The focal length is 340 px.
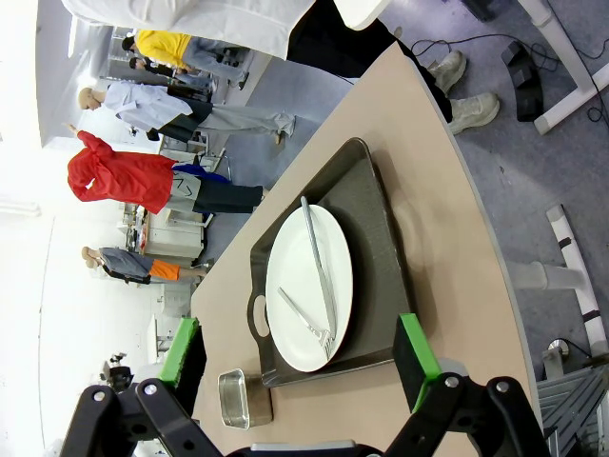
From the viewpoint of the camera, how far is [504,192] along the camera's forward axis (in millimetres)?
1077

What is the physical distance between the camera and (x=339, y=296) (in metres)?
0.460

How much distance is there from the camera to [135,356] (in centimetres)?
491.0

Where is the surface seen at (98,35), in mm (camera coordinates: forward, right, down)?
(3915, -3118, -2995)

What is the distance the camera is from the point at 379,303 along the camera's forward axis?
1.345 feet

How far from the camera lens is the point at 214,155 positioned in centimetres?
442.0

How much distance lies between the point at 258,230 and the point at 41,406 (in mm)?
5683

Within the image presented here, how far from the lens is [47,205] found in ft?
15.475

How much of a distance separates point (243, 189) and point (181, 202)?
51.5 cm

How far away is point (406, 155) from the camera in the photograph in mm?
404

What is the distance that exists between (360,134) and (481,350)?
338mm

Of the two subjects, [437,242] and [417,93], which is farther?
[417,93]

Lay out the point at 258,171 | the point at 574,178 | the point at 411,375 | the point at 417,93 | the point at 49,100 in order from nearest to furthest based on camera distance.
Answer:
the point at 411,375 → the point at 417,93 → the point at 574,178 → the point at 258,171 → the point at 49,100

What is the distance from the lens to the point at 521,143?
1.019 metres

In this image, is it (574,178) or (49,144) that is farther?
(49,144)

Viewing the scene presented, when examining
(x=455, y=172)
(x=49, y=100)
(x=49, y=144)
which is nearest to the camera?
(x=455, y=172)

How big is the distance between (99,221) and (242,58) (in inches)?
142.72

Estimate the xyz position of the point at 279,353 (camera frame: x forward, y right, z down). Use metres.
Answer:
(0.612, -0.049, 0.219)

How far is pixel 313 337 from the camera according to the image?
0.509 m

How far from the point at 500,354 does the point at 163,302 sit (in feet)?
18.821

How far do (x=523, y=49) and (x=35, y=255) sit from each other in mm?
6368

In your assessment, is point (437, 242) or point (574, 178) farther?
point (574, 178)

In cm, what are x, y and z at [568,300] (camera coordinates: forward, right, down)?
(84.6, 82.1, 20.5)
